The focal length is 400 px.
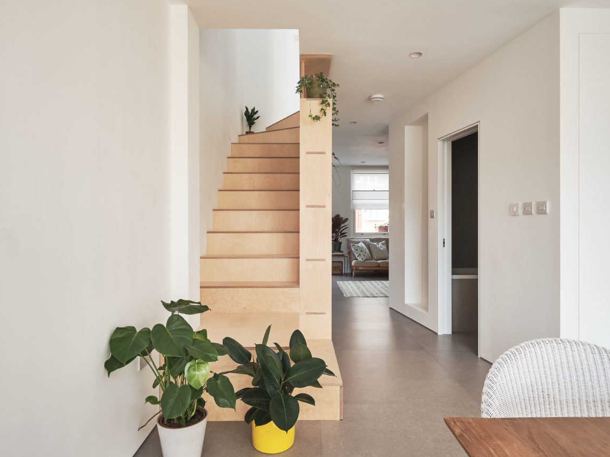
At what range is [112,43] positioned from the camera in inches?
65.3

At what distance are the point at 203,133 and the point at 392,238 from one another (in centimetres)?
286

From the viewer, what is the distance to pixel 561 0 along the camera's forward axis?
2382mm

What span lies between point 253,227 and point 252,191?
41cm

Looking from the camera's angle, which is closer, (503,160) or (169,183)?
(169,183)

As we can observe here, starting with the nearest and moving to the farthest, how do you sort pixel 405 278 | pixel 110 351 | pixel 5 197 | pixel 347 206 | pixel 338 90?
pixel 5 197, pixel 110 351, pixel 338 90, pixel 405 278, pixel 347 206

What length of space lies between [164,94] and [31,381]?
1684mm

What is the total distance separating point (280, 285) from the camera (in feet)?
10.0

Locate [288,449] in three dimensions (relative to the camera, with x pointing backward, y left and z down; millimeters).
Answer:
(-1946, 80, 1070)

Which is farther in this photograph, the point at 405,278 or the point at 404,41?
the point at 405,278

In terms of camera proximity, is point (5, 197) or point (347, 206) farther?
point (347, 206)

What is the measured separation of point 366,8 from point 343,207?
7.25 m

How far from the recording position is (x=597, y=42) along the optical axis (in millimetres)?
2477

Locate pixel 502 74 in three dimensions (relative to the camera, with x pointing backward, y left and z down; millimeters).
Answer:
(-3054, -1495, -1166)

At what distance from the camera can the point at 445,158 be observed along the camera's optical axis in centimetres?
411

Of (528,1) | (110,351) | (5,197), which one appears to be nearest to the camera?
(5,197)

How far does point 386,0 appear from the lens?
242 cm

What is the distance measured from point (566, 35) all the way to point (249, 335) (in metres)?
2.68

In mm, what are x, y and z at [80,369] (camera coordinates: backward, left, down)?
(-1409, 787, 495)

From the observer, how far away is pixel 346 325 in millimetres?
4440

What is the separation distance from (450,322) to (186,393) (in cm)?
327

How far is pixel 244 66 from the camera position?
5.57 metres

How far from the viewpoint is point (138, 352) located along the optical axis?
1.53m
